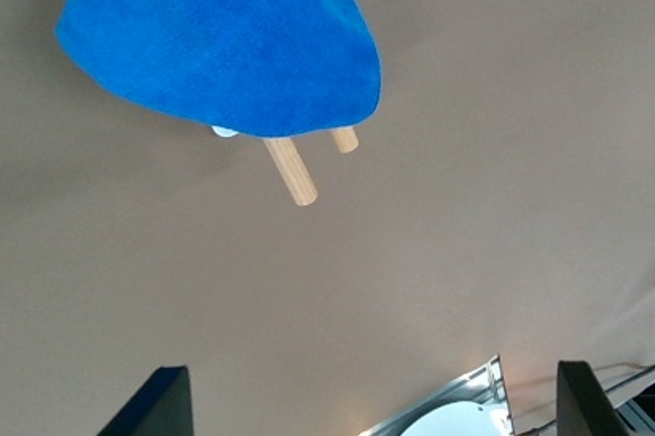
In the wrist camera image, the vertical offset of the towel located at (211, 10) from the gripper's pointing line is 11.1 cm up.
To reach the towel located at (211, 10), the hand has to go left.
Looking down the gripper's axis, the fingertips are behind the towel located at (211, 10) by 12.9 cm.
